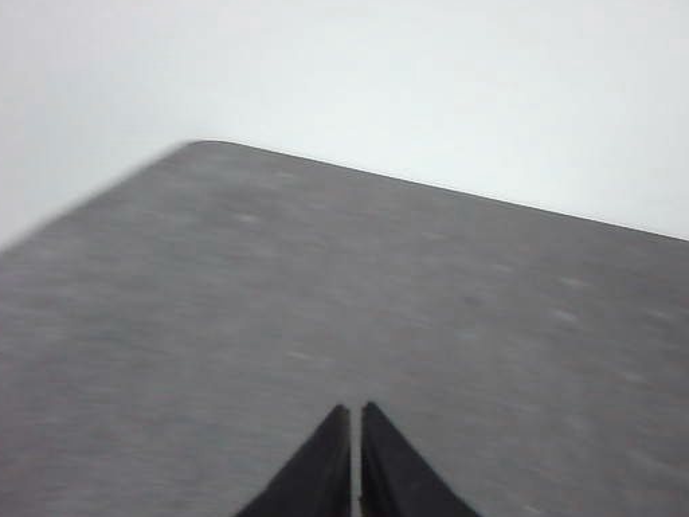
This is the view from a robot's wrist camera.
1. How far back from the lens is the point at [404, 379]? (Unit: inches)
Around 14.9 in.
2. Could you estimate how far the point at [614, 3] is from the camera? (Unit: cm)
It's about 62.9 cm away.
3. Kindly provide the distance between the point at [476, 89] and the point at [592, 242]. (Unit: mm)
I'd say 211 mm.
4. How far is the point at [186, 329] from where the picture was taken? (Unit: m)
0.386 m or so.
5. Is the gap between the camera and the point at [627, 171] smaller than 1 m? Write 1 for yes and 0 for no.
1
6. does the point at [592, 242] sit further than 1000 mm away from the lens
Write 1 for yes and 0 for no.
0
